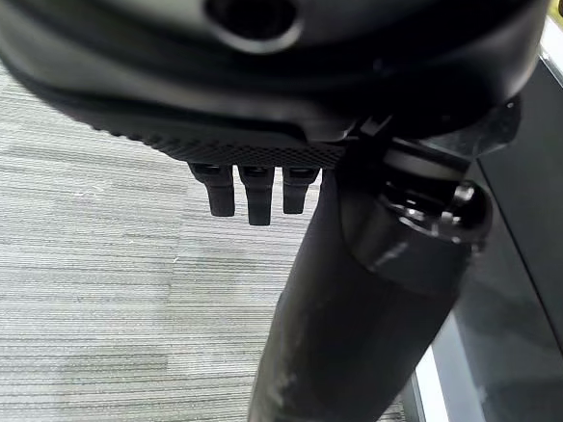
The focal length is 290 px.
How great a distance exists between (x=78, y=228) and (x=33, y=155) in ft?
0.785

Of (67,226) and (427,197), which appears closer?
(427,197)

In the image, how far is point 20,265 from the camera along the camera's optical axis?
59.8 cm

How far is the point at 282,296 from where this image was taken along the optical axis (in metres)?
0.089

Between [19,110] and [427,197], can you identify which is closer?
[427,197]

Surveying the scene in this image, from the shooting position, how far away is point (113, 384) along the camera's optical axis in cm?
52.5

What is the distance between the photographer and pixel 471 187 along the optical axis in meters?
0.065

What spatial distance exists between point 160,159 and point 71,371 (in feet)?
1.626

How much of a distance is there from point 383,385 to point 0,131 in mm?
1009

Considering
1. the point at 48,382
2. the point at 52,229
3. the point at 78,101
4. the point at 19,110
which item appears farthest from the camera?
the point at 19,110

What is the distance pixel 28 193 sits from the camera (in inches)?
26.75

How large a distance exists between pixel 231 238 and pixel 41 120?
0.580m

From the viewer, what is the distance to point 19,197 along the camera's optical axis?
0.670m

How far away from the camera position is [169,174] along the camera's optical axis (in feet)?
2.519

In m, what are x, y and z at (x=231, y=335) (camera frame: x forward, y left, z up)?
(0.601, 0.102, -0.258)

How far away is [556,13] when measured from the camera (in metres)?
0.407

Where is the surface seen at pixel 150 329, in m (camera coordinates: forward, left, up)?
(0.581, 0.256, -0.233)

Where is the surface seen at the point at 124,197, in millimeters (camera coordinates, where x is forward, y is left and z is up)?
(713, 370, 30)

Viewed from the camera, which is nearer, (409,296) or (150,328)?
(409,296)

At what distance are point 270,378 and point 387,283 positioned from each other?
0.182 feet

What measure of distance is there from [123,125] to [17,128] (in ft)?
3.113

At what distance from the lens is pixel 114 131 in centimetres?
6.9

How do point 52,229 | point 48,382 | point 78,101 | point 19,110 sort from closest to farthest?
1. point 78,101
2. point 48,382
3. point 52,229
4. point 19,110
